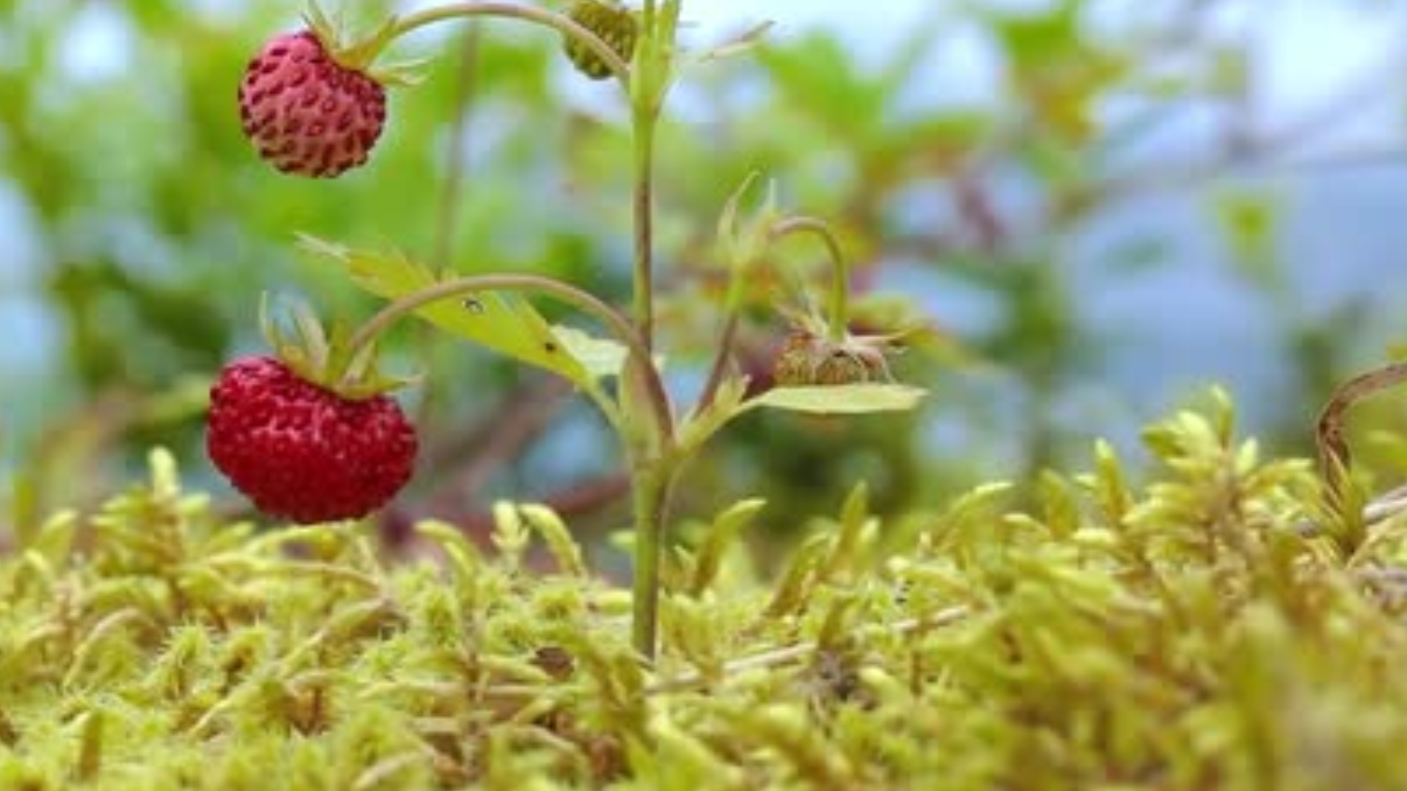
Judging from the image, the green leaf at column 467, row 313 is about 0.8 inches long.
